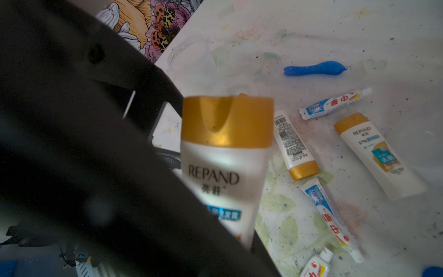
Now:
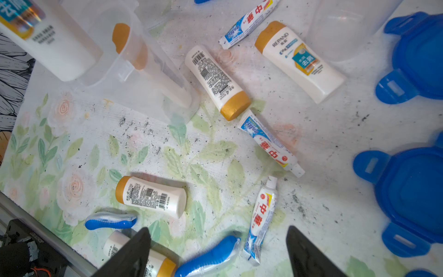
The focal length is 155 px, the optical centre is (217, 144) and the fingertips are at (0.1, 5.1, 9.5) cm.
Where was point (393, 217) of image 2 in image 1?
out of view
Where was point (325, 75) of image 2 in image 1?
[405, 179]
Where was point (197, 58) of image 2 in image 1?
[279, 120]
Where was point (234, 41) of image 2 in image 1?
[314, 115]
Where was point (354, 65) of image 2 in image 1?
[437, 176]
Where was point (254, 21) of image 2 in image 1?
[337, 106]
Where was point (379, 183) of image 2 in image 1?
out of view
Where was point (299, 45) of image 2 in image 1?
[380, 141]
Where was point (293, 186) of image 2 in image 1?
[347, 268]
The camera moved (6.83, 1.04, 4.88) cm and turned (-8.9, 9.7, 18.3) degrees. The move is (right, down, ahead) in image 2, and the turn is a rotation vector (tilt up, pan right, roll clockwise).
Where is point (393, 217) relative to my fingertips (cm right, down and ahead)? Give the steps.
Match in image 1: out of view, so can't triangulate
Depth by eye: about 15.9 cm
Right of the camera: about 18.2 cm
Down from the camera: about 6.9 cm
Offset = (right, down, depth) - fingertips = (18.2, 6.9, 15.9) - (0.1, 5.1, 9.5) = (18.1, 1.8, 6.4) cm
Between the fingers? no
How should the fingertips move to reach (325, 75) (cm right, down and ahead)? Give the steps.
Match in image 1: (405, 179)
Lens distortion: small, but non-square pixels can throw off triangulation
Depth by eye: about 17.4 cm
Right of the camera: about 12.2 cm
Down from the camera: about -7.2 cm
Offset = (right, down, depth) - fingertips = (12.2, -7.2, 17.4) - (0.1, 5.1, 9.5) = (12.1, -12.3, 7.9) cm
Between the fingers? no
